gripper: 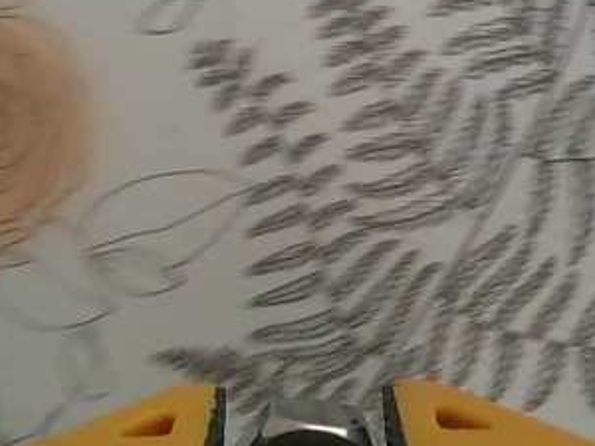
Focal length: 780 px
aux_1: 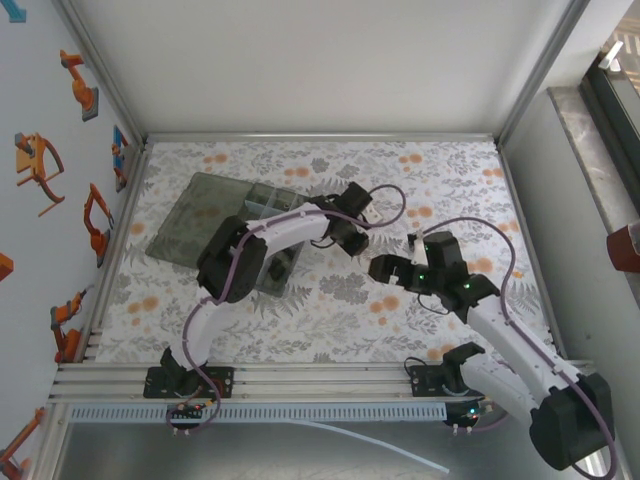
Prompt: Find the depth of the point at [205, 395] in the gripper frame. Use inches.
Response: 3 inches

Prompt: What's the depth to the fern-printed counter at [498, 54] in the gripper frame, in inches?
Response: 5 inches

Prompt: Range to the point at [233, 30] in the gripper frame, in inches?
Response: 4 inches

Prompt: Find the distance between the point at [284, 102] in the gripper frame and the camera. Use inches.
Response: 4 inches

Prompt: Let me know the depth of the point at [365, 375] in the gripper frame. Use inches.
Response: 5 inches

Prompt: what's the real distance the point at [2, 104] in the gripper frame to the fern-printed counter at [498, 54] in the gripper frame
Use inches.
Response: 3 inches

